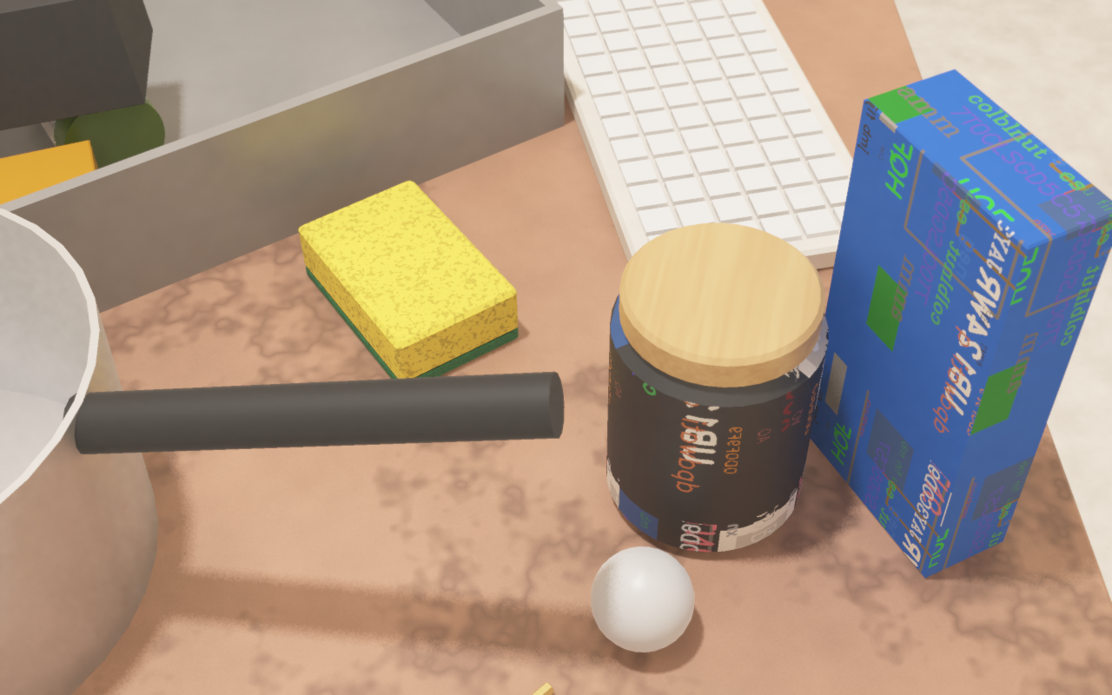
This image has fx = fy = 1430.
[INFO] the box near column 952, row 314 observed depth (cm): 49.4
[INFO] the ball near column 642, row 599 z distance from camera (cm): 52.7
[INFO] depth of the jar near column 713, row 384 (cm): 51.0
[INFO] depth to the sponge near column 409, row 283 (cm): 65.1
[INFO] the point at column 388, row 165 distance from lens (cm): 72.8
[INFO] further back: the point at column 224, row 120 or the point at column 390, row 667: point at column 224, row 120
